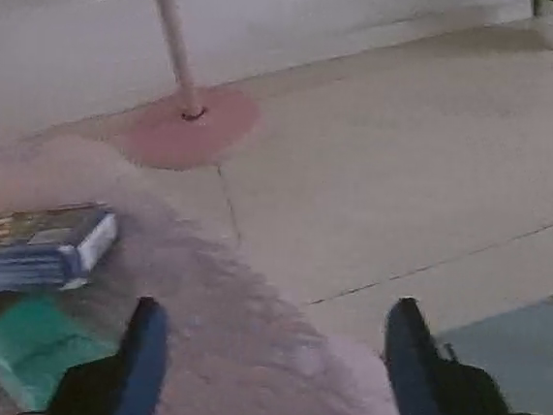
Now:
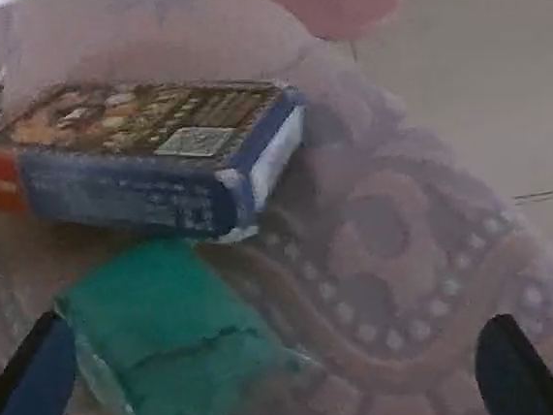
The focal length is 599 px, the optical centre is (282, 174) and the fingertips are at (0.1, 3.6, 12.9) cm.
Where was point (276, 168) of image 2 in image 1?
[98, 249]
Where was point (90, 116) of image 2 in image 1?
out of view
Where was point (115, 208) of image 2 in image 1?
[6, 277]
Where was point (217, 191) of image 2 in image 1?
[60, 258]
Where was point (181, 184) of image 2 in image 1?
[42, 257]
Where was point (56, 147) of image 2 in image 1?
out of view
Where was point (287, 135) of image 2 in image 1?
[104, 229]
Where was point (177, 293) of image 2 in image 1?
[41, 322]
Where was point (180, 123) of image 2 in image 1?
[41, 228]
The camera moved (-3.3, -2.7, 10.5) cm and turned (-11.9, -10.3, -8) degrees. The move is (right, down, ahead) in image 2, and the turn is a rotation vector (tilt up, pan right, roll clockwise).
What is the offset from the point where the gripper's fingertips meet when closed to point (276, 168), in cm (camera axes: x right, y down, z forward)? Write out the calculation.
In image 1: (98, 249)
Lens distortion: too large to triangulate
Depth ≈ 15.8 cm
Right of the camera = (x - centre x) × depth / focal length = (276 - 282) × 15.8 / 599 = -0.2 cm
Down from the camera = (y - centre y) × depth / focal length = (168 - 174) × 15.8 / 599 = -0.2 cm
From the fingertips = (right, down, depth) - fingertips = (-0.2, -0.2, 15.8) - (0.1, 3.6, 12.9) = (-0.3, -3.8, 2.9) cm
Between the fingers? no
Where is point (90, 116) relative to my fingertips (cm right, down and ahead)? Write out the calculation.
In image 1: out of view, so can't triangulate
Depth ≈ 17.1 cm
Right of the camera ≈ -5.7 cm
Down from the camera ≈ -1.7 cm
From the fingertips = (right, down, depth) - fingertips = (-5.7, -1.7, 17.1) - (0.1, 3.6, 12.9) = (-5.8, -5.3, 4.2) cm
Between the fingers? no
